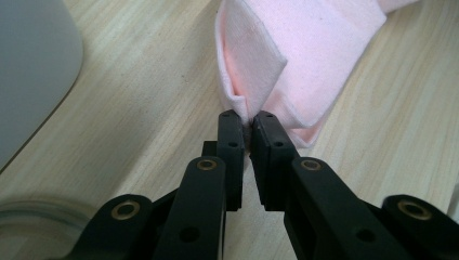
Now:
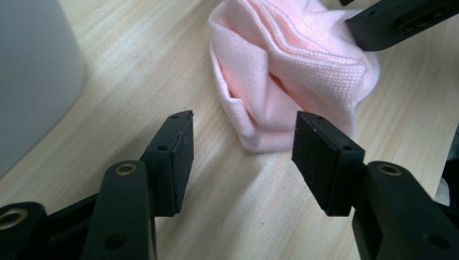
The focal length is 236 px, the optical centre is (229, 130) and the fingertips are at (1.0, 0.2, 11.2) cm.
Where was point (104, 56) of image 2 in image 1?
[102, 34]
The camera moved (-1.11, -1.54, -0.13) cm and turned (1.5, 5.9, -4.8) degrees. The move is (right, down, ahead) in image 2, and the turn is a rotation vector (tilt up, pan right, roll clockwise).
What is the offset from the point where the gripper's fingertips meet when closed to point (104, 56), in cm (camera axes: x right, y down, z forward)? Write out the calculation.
Same point in image 1: (102, 34)
Lens distortion: small
Without the rotation = (102, 34) rotated by (-1.5, -5.9, 4.8) degrees = (79, 24)
Parallax in y = 24 − 56 = -32 px
Pixels from centre = 24 − 130 = -106 px
Depth = (focal length × move down − pixels from centre × move ahead) ÷ parallax = (236 × (-1.54) − (-106) × (-0.13)) ÷ (-32) = (-363.44 − 13.78) ÷ (-32) = -377.22 ÷ (-32) = 11.8 cm
Right of the camera = (x − centre x) × depth ÷ focal length = (104 − 229) × 11.8 ÷ 236 = -6.2 cm
Down from the camera = (y − centre y) × depth ÷ focal length = (56 − 130) × 11.8 ÷ 236 = -3.7 cm
Offset = (right, down, depth) − fingertips = (-6.2, -3.7, 11.8) − (1.0, 0.2, 11.2) = (-7.2, -3.9, 0.6) cm
Is that point where the fingertips would close? no
